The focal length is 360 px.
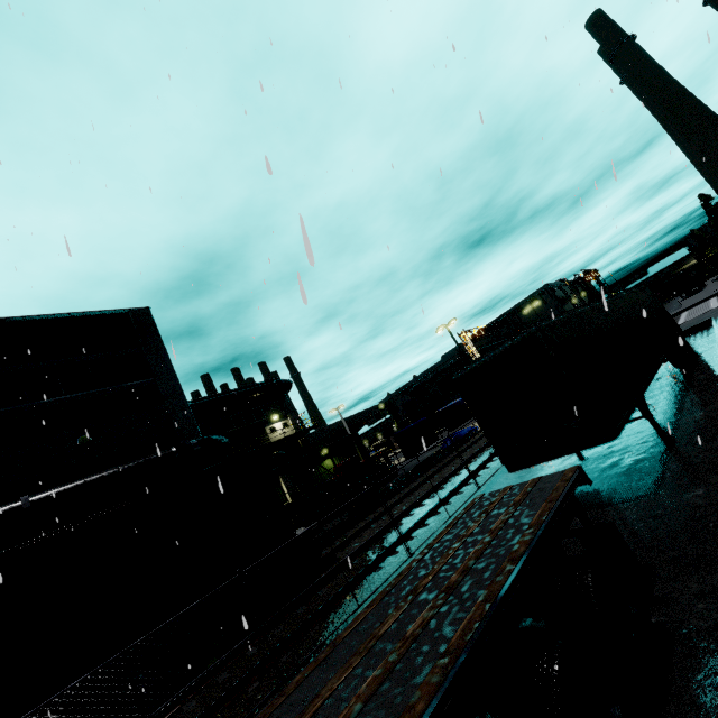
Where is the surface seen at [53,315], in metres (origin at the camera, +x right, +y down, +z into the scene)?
(-13.97, -1.97, 16.41)

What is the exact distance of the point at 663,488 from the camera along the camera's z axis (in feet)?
23.1

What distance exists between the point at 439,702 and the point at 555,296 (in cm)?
8743

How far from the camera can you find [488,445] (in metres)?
19.5

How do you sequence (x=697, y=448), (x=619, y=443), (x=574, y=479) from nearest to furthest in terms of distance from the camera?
1. (x=574, y=479)
2. (x=697, y=448)
3. (x=619, y=443)

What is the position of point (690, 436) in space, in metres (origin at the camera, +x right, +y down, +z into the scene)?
(7.98, 1.88, 8.64)

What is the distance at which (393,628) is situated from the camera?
381 cm

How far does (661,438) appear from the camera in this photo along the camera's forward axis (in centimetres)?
951

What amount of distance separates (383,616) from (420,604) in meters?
0.52

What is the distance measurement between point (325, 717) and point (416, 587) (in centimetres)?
175

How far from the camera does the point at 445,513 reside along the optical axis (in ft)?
38.2

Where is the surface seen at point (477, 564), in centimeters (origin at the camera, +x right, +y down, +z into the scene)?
(138, 241, 420)

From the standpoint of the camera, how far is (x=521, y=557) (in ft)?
12.5

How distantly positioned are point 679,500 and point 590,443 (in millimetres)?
1625

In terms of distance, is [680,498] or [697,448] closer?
[680,498]

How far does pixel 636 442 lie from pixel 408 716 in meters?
10.7

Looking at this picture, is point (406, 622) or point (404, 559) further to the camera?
point (404, 559)

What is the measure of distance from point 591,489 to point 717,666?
18.7 ft

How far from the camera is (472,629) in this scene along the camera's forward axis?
3.06m

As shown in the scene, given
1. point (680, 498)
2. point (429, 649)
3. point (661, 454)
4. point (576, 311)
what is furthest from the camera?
point (576, 311)

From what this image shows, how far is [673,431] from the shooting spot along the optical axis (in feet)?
31.2

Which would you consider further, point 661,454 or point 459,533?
point 661,454

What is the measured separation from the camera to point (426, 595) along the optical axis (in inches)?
163
